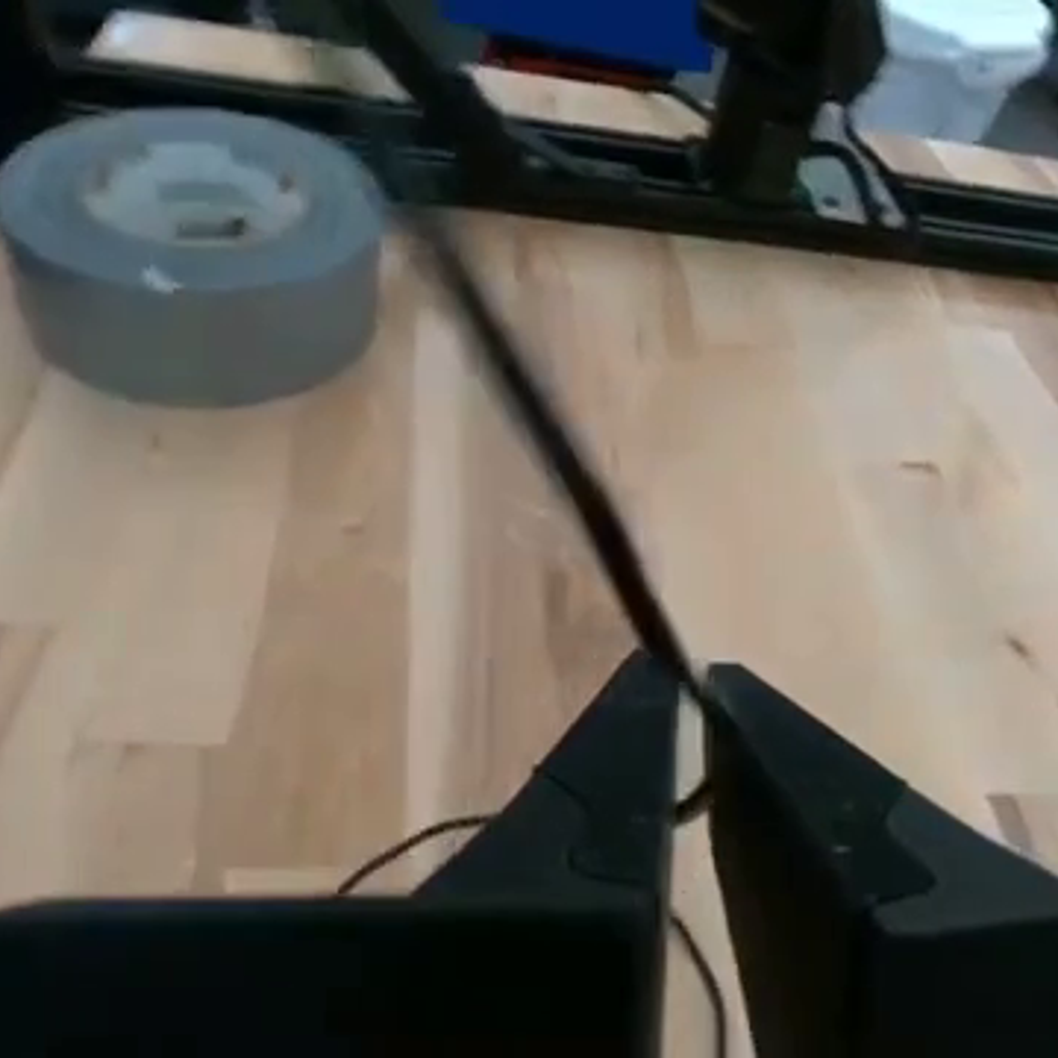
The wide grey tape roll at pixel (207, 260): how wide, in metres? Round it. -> 0.12m or so.
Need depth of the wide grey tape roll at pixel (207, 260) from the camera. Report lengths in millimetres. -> That's 323mm.
